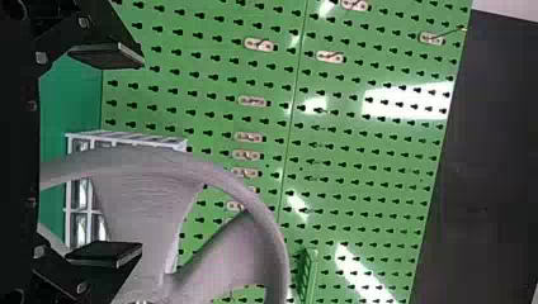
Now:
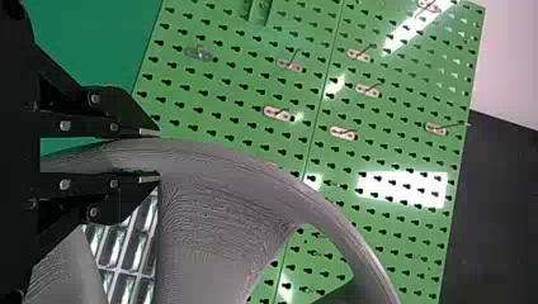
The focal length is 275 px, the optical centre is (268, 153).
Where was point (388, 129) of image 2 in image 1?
[379, 46]
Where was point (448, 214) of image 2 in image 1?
[442, 127]
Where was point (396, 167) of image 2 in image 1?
[388, 86]
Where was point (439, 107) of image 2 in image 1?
[436, 12]
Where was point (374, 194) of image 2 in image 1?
[366, 116]
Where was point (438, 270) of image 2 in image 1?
[429, 180]
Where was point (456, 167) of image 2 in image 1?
[452, 79]
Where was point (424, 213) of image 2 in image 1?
[417, 129]
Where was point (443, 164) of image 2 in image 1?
[438, 76]
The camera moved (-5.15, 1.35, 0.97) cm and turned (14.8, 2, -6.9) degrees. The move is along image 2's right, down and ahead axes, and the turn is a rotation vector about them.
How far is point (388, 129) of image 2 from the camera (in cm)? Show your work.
In image 1: (379, 46)
Lens distortion: small
With the camera's turn undone = (379, 46) rotated by (-14.8, -2, 6.9) degrees = (369, 135)
Shift in x = 369 − 388 = -19 px
Pixels from centre = 369 − 268 = 101 px
Depth = (focal length × move right − pixels from centre × move ahead) / shift = (275 × (-5.15) − 101 × 0.97) / (-19) = (-1416.25 − 97.97) / (-19) = -1514.22 / (-19) = 79.7 cm
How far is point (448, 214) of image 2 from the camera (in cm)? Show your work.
In image 1: (442, 127)
Lens distortion: small
With the camera's turn undone = (442, 127) rotated by (-14.8, -2, 6.9) degrees = (429, 219)
Shift in x = 429 − 448 = -19 px
Pixels from centre = 429 − 268 = 161 px
Depth = (focal length × move right − pixels from centre × move ahead) / shift = (275 × (-5.15) − 161 × 0.97) / (-19) = (-1416.25 − 156.17) / (-19) = -1572.42 / (-19) = 82.8 cm
